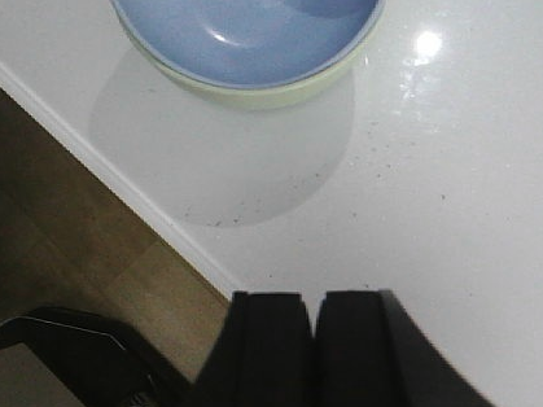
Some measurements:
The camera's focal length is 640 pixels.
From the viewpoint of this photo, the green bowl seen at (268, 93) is 29 cm away.
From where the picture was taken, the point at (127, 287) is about 112 cm away.
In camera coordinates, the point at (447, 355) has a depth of 31 cm.
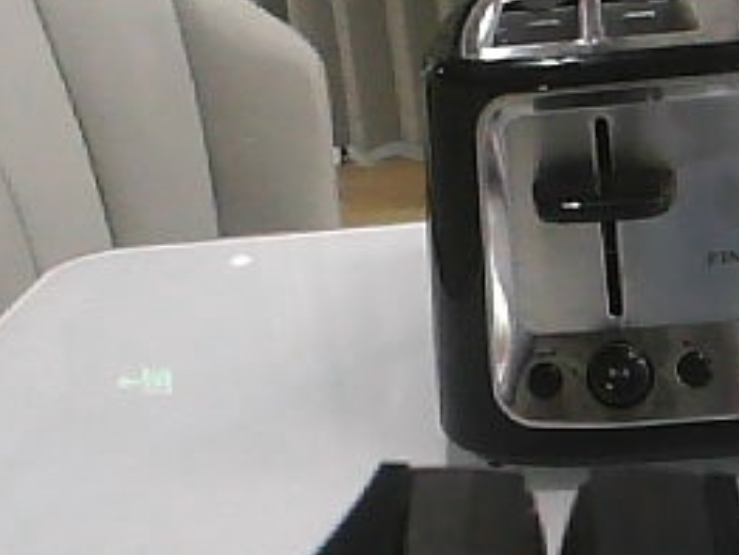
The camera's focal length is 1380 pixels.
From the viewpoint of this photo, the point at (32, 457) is 67 cm away.
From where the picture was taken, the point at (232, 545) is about 56 cm away.
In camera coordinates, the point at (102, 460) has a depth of 66 cm.
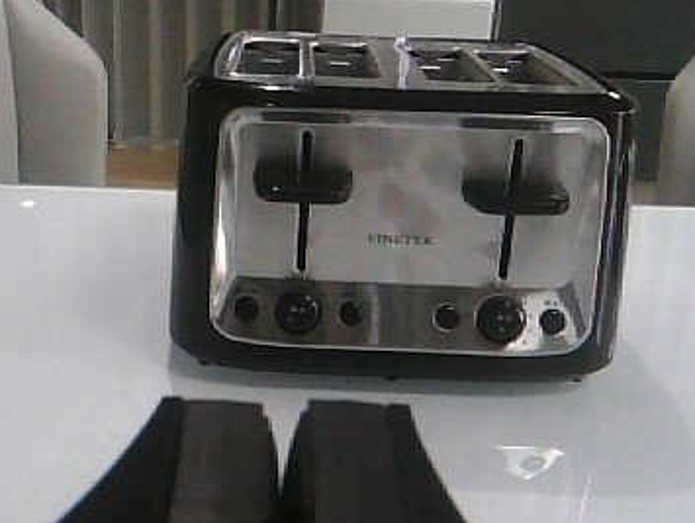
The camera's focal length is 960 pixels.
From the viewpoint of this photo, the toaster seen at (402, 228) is 54 cm away.
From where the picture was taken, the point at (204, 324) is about 55 cm away.
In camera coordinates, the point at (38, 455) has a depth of 48 cm.
